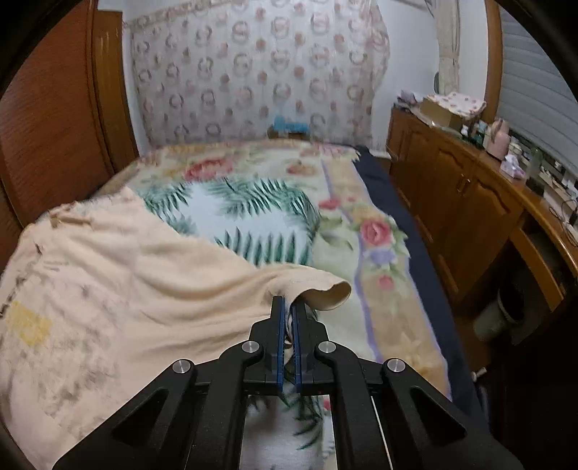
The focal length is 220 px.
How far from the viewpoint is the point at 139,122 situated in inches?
63.89

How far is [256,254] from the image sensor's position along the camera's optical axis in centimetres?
25.2

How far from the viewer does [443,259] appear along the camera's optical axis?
112.2 cm

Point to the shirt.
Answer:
(108, 289)

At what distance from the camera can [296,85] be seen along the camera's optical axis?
152.1 cm

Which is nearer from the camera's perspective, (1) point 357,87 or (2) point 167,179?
(2) point 167,179

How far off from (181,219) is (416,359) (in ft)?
1.754

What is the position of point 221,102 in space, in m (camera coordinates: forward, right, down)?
(1.605, -0.580, -1.246)

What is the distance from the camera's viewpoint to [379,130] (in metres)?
1.729

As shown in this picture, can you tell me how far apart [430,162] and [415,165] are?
0.195m

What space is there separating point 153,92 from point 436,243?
2.595 m

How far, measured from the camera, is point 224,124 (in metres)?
1.750

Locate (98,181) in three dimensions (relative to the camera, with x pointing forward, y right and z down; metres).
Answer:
(0.928, -1.103, -0.382)

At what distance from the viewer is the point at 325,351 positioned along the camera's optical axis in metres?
0.077

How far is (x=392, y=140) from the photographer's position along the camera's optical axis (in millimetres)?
1696

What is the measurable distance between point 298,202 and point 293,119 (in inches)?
68.19

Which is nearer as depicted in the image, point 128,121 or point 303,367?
point 303,367

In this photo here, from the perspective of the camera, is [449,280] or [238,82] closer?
[449,280]
